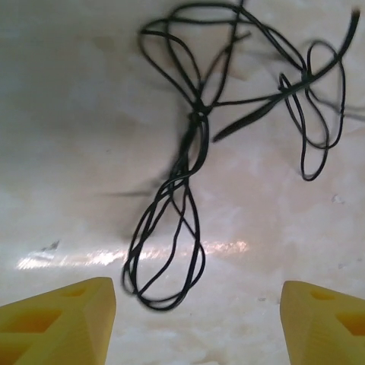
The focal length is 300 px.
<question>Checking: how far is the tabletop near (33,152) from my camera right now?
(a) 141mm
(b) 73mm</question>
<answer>a</answer>
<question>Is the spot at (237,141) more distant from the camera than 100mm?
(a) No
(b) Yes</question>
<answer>b</answer>
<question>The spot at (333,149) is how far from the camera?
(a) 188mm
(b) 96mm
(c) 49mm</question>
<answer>a</answer>
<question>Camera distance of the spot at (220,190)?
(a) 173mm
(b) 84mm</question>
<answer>a</answer>
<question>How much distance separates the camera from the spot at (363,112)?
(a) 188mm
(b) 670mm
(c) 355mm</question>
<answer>a</answer>
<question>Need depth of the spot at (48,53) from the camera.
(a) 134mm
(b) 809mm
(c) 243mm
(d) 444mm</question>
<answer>a</answer>
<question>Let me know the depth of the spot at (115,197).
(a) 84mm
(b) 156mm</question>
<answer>b</answer>
